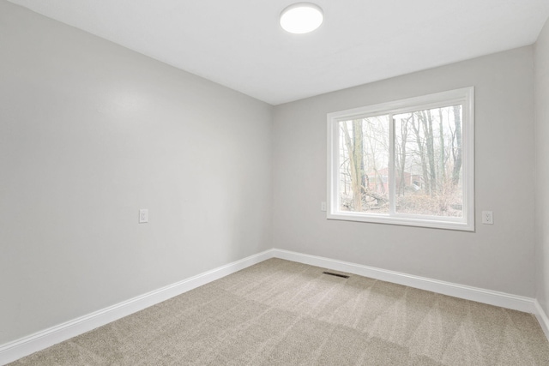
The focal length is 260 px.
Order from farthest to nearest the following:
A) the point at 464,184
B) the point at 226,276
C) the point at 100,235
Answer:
the point at 226,276 → the point at 464,184 → the point at 100,235

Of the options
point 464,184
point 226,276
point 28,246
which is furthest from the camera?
point 226,276

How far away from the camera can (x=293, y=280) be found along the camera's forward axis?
3100mm

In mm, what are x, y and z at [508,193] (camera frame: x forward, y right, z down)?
(2385, 2176, 96)

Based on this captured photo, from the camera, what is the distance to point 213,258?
10.3 ft

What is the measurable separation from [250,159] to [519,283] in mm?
3182

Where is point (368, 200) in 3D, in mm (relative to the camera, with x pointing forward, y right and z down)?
(3365, 1234, 225)

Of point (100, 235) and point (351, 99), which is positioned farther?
point (351, 99)

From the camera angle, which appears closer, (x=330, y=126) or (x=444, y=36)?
(x=444, y=36)

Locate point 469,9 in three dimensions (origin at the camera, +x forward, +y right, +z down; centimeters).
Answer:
(185, 141, -125)

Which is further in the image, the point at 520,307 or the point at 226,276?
the point at 226,276

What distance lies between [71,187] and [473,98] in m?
3.70

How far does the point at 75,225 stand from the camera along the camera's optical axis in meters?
2.02

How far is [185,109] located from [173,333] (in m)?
2.17

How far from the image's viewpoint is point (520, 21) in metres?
1.98

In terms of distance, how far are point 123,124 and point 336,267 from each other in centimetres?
299

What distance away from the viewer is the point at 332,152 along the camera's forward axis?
3557 millimetres

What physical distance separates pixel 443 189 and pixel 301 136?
1.91 meters

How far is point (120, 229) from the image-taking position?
229 centimetres

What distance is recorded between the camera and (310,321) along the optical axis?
7.14 feet

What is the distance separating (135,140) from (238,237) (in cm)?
179

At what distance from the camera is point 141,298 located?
2406 millimetres

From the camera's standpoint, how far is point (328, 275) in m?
3.25
